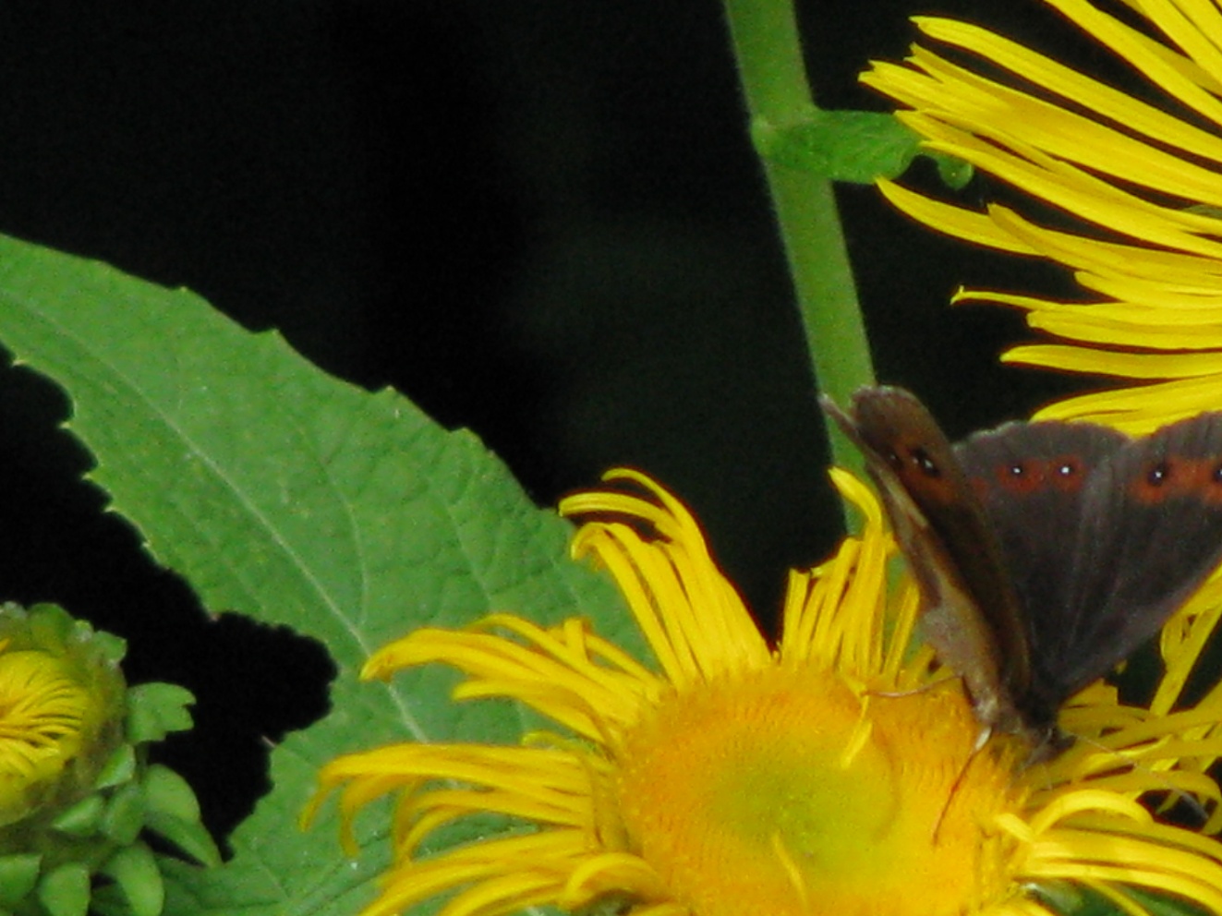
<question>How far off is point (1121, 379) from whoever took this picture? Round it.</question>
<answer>0.26 meters</answer>
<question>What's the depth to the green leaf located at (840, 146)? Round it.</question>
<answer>0.25 meters</answer>
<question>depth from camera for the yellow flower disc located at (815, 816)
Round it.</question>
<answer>0.23 meters</answer>
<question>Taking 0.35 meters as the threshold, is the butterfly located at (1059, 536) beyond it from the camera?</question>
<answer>no</answer>
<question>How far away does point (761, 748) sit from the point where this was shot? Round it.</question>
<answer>0.23 meters</answer>
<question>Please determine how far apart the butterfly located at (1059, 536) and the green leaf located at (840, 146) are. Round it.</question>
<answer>0.03 meters</answer>
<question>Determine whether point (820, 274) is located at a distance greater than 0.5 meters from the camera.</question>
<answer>no</answer>
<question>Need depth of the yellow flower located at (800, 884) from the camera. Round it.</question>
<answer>0.22 meters</answer>
